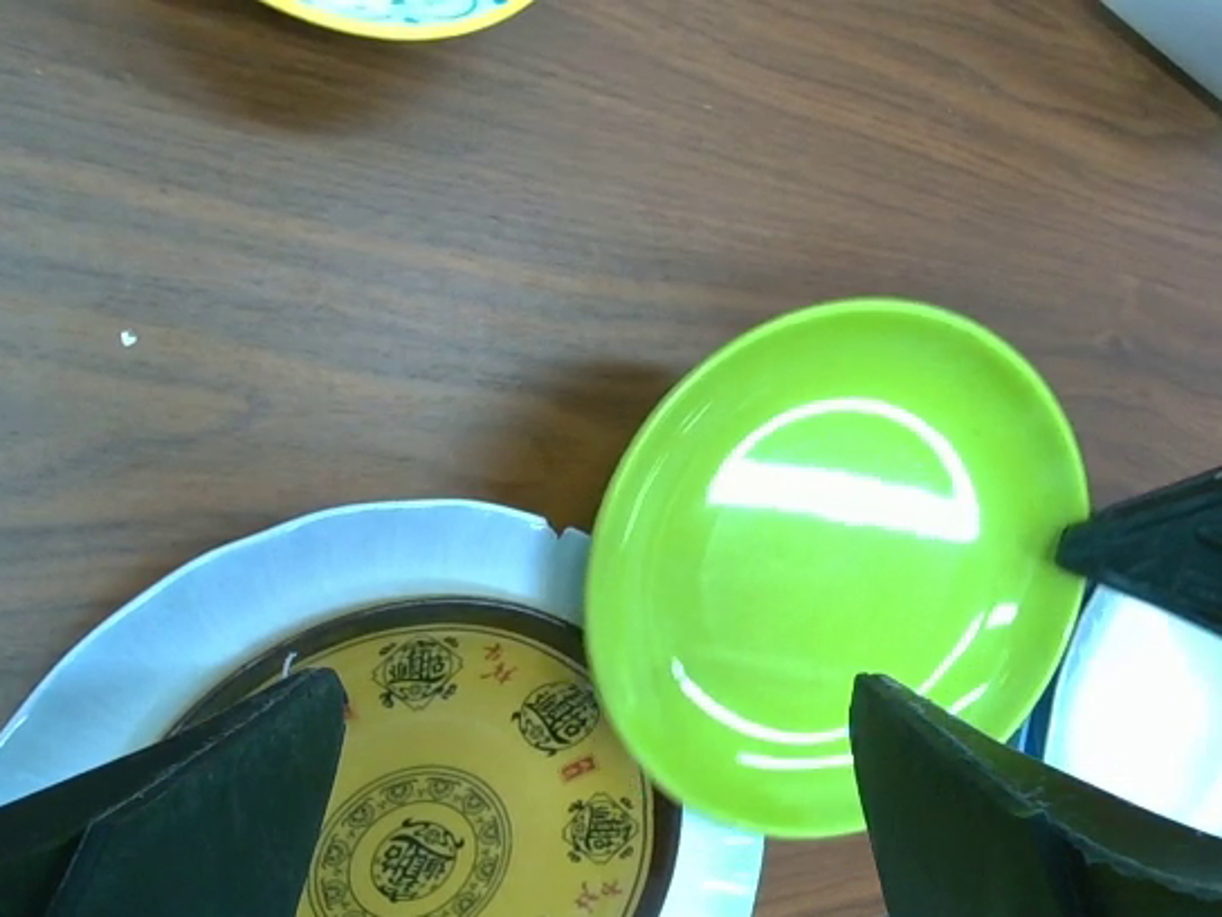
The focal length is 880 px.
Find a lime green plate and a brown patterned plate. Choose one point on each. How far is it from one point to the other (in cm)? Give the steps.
Lime green plate: pixel (832, 563), depth: about 25.2 cm
Brown patterned plate: pixel (439, 832), depth: about 23.5 cm
Offset across the image: about 13.1 cm
Depth offset = 25.2 - 23.5 = 1.7 cm
Total distance = sqrt(offset across the image^2 + depth offset^2) = sqrt(13.1^2 + 1.7^2) = 13.2 cm
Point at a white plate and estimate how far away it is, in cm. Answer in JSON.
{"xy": [180, 607], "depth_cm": 18.6}
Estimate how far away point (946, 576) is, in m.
0.259
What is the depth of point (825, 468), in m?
0.244
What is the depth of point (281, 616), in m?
0.197
